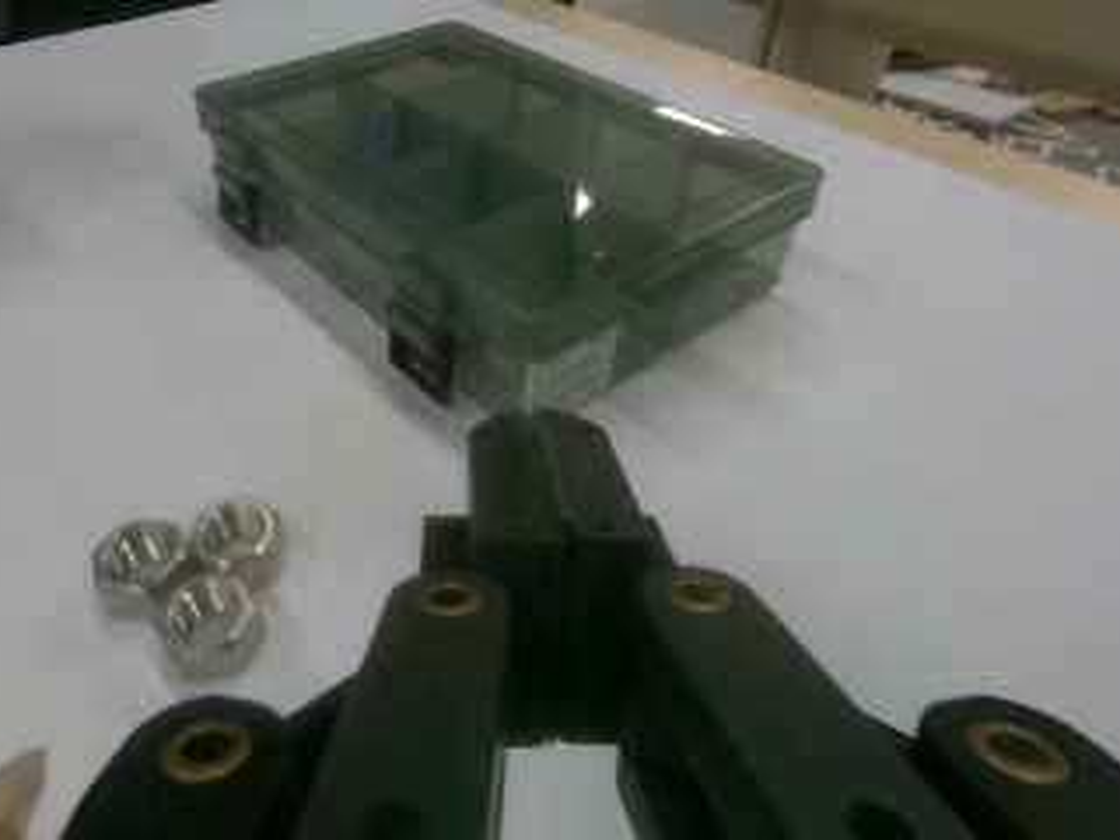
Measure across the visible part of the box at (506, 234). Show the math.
True span ≈ 20.5 cm
Endpoints: (200, 115), (722, 318)
Span in the image = √((722 − 200)² + (318 − 115)²) = 560 px
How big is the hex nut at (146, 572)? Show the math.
True span ≈ 1.9 cm
Endpoints: (118, 529), (163, 596)
Span in the image = √((163 − 118)² + (596 − 529)²) = 81 px
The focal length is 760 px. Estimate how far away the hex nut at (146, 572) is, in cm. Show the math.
Distance from the camera = focal length × true span / span in the image = 760 × 1.9 / 81 = 17.8 cm
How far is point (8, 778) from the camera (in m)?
0.151
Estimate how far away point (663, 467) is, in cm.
21.3
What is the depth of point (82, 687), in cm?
16.5
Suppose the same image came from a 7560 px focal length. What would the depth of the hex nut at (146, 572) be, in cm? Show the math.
Distance from the camera = focal length × true span / span in the image = 7560 × 1.9 / 81 = 177.3 cm
